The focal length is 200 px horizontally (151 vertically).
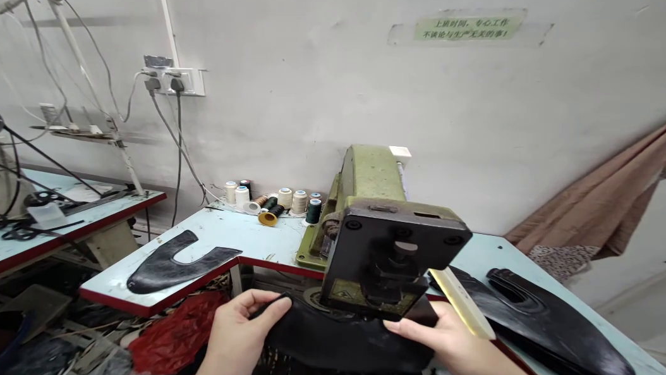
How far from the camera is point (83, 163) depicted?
0.757m

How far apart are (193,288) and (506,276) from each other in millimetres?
692

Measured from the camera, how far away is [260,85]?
53.7 centimetres

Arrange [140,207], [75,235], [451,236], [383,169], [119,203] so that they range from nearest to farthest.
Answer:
[451,236]
[383,169]
[75,235]
[119,203]
[140,207]

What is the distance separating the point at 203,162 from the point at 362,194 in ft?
2.382

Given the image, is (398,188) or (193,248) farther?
(193,248)

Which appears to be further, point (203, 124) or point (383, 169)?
point (203, 124)

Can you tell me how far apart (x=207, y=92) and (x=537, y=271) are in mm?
1145

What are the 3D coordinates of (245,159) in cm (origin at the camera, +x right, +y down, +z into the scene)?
(-32.0, -13.5, 67.9)

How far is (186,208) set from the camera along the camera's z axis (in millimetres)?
784

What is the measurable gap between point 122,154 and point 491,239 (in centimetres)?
129.5

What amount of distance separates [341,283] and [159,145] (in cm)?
89.1

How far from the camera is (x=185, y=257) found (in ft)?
1.405

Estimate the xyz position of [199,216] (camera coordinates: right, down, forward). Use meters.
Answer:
(-0.457, 0.133, 0.608)

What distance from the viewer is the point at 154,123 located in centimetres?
60.9

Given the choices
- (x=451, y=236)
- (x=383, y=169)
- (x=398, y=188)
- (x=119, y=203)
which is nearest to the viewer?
(x=451, y=236)

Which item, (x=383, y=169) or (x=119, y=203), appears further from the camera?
(x=119, y=203)

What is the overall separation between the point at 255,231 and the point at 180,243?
20.7 cm

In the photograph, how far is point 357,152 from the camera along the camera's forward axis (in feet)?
1.044

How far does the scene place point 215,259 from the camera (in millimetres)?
443

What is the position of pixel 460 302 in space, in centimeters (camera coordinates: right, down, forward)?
(10.4, 12.8, 19.0)

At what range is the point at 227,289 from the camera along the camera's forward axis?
0.940 m

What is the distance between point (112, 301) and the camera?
1.047 ft
